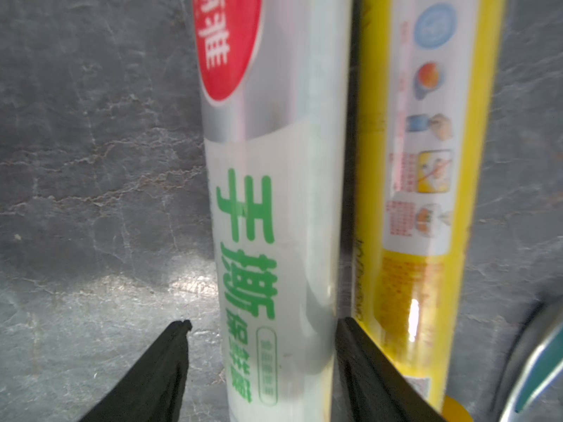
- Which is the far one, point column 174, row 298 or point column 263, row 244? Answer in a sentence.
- That would be point column 174, row 298.
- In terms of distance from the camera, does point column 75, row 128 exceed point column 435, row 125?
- yes
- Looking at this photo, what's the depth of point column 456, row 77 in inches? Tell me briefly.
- Close to 2.9 in.
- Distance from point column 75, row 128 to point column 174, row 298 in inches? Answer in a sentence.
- They're about 3.6 in apart.
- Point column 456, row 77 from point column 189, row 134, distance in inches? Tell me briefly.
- 3.9 in or so.
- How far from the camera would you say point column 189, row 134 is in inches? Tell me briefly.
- 4.1 in.
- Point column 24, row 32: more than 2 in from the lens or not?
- yes
